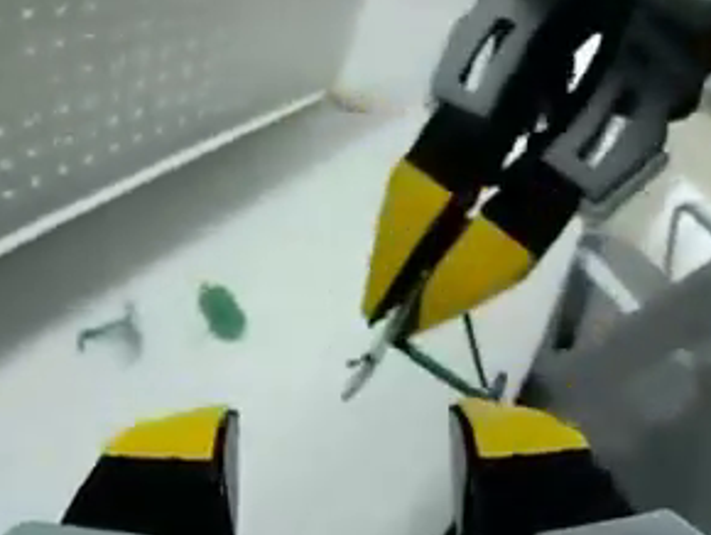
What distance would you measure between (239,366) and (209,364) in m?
0.019

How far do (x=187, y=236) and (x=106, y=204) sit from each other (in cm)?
8.0

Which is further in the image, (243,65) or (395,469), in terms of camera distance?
(243,65)

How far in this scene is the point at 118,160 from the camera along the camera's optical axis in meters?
0.402

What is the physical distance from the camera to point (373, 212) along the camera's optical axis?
49.6 cm

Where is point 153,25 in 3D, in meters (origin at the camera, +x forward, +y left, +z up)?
(0.346, 0.156, 0.180)

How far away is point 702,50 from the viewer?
0.117 m

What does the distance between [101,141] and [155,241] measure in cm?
9.2

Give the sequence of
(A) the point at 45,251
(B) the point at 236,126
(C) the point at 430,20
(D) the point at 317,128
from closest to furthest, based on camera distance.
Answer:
(A) the point at 45,251
(B) the point at 236,126
(D) the point at 317,128
(C) the point at 430,20

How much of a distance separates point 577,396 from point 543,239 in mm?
268

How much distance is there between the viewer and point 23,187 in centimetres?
32.5

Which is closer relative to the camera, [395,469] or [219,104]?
[395,469]

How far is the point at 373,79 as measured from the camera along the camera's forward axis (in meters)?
0.746

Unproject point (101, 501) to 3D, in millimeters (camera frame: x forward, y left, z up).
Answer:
(67, 37, -37)

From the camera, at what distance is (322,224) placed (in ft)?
1.526

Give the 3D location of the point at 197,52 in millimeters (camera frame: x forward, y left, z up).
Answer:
(410, 139, 183)

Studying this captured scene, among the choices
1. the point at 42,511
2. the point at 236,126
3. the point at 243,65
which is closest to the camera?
the point at 42,511

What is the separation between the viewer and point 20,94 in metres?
0.279

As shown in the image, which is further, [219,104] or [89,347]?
[219,104]

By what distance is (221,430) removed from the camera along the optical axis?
0.098 metres

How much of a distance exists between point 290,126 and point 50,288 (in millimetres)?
343

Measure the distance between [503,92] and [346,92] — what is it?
0.583 m

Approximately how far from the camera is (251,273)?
0.399 metres
